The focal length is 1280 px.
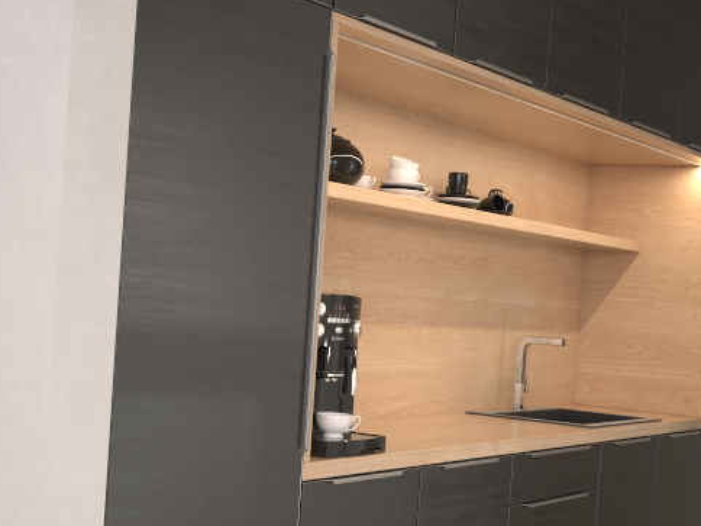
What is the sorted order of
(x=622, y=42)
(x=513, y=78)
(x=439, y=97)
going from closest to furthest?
(x=513, y=78)
(x=439, y=97)
(x=622, y=42)

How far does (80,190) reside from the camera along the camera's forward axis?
7.96 feet

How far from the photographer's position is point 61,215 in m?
2.40

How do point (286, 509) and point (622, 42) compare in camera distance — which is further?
point (622, 42)

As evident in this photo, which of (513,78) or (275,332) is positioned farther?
(513,78)

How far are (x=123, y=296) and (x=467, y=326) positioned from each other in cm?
233

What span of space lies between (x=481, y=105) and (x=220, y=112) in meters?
1.52

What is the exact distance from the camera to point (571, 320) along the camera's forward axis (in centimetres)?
537

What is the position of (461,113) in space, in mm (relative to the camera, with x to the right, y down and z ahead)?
(370, -496, 4292)

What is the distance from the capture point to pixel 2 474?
245cm

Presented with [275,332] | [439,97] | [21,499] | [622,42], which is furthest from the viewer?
[622,42]

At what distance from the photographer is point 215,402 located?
2741mm

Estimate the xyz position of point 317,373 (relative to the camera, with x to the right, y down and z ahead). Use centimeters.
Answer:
(-8, 28, 324)

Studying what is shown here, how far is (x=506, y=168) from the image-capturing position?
487 cm

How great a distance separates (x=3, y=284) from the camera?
2475 millimetres

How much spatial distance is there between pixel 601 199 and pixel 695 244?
475mm

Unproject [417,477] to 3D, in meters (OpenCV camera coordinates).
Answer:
(0.18, 0.57, 3.38)

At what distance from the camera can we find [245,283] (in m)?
2.80

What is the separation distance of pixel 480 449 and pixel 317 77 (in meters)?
1.24

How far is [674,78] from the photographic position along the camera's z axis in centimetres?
465

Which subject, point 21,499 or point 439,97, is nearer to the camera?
point 21,499

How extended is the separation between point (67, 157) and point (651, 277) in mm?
3358

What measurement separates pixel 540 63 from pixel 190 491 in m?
1.80
